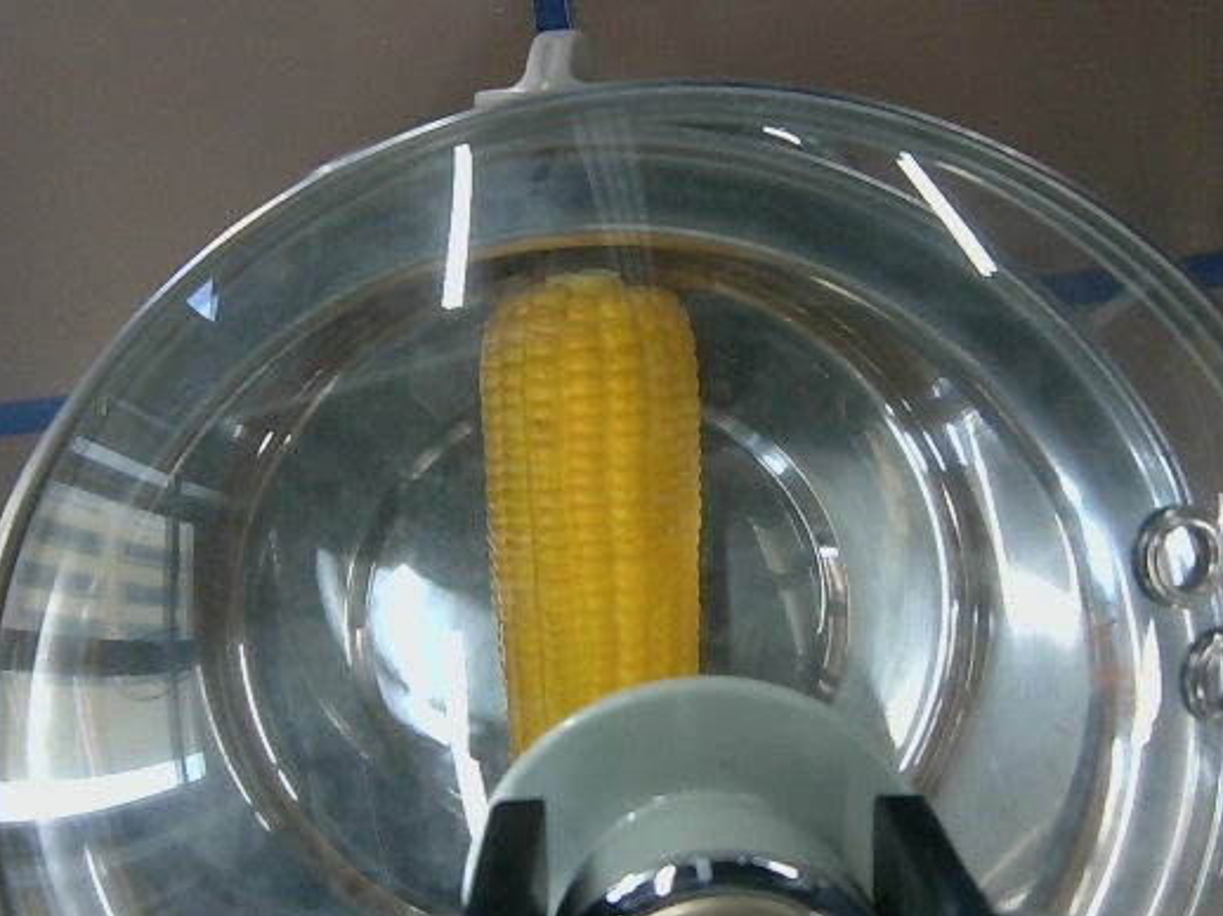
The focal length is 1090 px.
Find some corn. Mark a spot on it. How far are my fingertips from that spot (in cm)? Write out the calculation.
Where the fingertips would meet: at (709, 856), depth ~ 16.0 cm
Corn: at (586, 364), depth ~ 23.3 cm
Forward = object depth - fingertip depth = 23.3 - 16.0 = 7.3 cm
Right of the fingertips ~ -2.1 cm
Down from the fingertips ~ -7.7 cm
Straight-line distance = sqrt(forward**2 + right**2 + down**2) = sqrt(7.3**2 + (-2.1)**2 + (-7.7)**2) = 10.8 cm
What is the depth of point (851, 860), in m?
0.148
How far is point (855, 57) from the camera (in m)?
0.315
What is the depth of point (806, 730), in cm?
15.7
